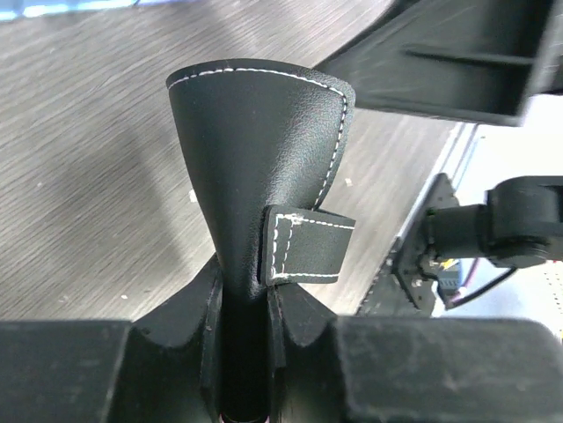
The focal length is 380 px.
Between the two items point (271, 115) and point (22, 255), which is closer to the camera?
point (271, 115)

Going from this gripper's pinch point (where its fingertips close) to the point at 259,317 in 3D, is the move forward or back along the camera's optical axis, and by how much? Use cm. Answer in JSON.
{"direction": "back", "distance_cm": 4.5}

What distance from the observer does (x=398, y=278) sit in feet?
1.418

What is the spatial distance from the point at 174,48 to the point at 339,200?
0.670ft

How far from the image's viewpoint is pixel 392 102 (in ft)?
0.529

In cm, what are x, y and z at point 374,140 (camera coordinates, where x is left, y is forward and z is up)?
(-10.4, 44.1, 8.0)

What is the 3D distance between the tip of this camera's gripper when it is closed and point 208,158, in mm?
53

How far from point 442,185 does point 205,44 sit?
1.252ft

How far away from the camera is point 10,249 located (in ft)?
0.588

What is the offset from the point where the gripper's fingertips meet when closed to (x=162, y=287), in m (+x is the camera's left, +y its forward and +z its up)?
(0.060, 0.086, -0.029)

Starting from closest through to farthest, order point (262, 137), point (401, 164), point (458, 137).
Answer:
point (262, 137)
point (401, 164)
point (458, 137)

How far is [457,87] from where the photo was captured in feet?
0.529

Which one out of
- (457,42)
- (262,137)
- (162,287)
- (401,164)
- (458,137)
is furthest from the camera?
(458,137)

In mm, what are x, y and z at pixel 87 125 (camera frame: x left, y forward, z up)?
(114, 214, 51)

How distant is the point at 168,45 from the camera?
26.2 centimetres

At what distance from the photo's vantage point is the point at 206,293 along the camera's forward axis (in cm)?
9.6

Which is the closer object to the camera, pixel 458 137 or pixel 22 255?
pixel 22 255

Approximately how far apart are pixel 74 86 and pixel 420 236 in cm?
39.8

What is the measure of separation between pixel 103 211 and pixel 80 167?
2.8cm

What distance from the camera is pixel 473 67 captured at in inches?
6.29

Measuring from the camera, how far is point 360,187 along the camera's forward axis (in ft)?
1.335

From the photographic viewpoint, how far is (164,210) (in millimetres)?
243

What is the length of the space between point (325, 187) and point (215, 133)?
0.037 m

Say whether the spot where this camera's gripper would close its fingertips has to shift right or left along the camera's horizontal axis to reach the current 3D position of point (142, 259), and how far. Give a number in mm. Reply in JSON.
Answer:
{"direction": "left", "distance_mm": 70}

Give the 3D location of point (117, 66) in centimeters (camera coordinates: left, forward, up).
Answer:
(10.4, 23.2, 9.2)

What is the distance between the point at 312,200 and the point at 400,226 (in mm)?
363

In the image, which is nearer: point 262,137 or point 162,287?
point 262,137
